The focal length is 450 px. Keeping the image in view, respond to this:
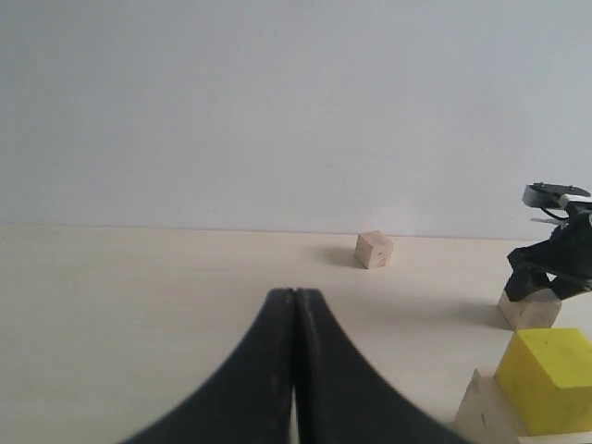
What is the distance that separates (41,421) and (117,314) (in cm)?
14.5

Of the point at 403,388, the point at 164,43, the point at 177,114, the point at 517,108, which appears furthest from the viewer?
the point at 517,108

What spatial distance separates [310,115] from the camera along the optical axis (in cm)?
65.4

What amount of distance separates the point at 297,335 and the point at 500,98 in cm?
67.2

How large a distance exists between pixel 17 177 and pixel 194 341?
14.54 inches

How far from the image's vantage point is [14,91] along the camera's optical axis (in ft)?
1.964

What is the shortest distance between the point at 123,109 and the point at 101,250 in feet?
0.669

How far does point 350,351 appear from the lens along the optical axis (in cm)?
8.7

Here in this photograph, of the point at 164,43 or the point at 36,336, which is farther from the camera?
the point at 164,43

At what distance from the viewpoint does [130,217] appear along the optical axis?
2.335ft

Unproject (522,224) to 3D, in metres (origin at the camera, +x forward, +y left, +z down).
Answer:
(0.795, -0.394, 0.040)

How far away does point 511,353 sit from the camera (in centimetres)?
39.2

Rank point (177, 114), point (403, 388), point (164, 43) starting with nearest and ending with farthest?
point (403, 388), point (164, 43), point (177, 114)

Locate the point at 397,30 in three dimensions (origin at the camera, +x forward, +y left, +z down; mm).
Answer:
(606, -136, -227)

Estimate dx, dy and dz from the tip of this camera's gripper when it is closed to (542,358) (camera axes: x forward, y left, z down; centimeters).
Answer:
(24.4, -19.4, 9.2)

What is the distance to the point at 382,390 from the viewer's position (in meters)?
0.073

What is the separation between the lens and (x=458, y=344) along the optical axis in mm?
564

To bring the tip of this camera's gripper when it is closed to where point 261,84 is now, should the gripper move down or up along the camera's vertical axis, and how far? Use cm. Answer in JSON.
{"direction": "up", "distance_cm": 19.2}

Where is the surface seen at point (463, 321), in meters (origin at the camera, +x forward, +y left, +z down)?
(0.603, -0.223, 0.158)

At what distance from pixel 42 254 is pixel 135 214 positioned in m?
0.137

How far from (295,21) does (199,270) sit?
14.14 inches

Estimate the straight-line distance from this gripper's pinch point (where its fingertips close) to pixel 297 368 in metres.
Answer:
0.020

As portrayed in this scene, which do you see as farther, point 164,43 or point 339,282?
point 339,282

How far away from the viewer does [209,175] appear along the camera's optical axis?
2.257 ft

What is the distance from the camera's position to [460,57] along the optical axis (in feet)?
2.079

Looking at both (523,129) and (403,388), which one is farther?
(523,129)

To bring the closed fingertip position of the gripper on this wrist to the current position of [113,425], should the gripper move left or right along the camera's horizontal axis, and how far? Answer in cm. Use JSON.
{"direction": "left", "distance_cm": 17.0}
